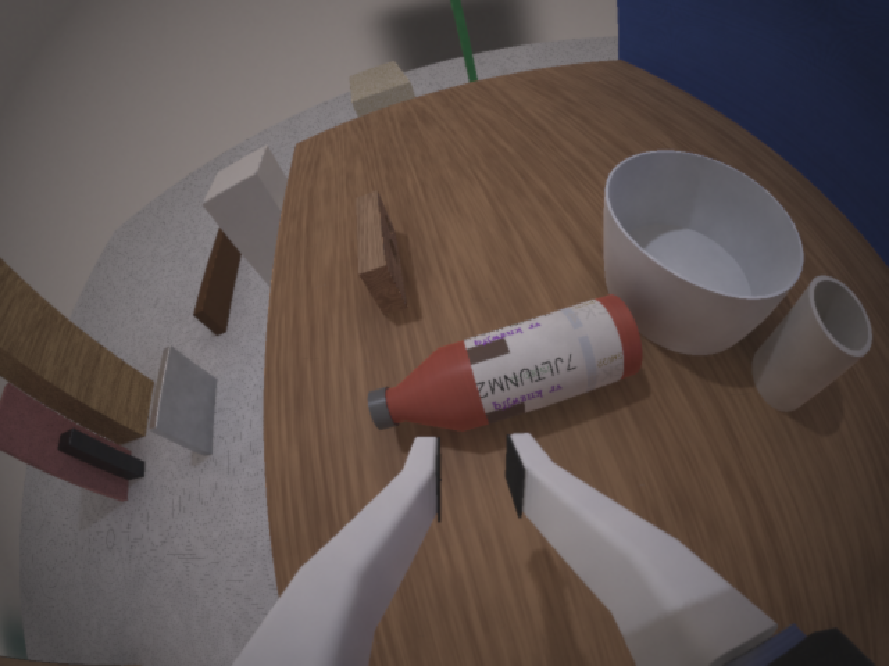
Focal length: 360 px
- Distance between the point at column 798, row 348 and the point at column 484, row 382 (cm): 23
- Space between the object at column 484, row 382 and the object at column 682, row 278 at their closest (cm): 2
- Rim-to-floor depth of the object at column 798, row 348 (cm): 9
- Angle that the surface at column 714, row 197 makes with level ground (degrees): 85
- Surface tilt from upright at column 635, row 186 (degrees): 5
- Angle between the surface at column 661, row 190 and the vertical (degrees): 6
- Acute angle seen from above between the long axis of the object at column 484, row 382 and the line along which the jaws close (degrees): 11
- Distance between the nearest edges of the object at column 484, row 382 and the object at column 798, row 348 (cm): 12
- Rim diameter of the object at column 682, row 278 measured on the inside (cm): 17
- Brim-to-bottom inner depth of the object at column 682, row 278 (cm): 9
